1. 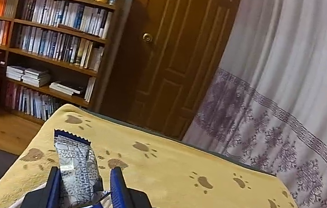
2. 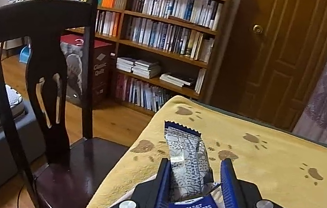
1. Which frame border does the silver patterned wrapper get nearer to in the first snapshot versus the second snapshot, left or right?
left
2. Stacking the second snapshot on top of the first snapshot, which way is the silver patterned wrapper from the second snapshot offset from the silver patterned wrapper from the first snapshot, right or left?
right
